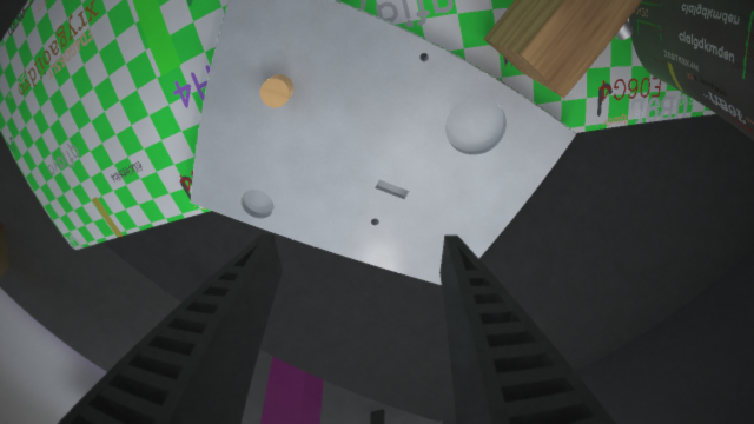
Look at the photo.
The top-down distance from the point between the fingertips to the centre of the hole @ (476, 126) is 0.058 meters.
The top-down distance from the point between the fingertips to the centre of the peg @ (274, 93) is 0.052 meters.
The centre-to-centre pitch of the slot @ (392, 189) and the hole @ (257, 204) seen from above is 0.079 meters.
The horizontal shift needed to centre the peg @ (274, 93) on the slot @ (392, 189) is 0.080 meters.
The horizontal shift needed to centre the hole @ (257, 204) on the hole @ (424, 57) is 0.122 meters.
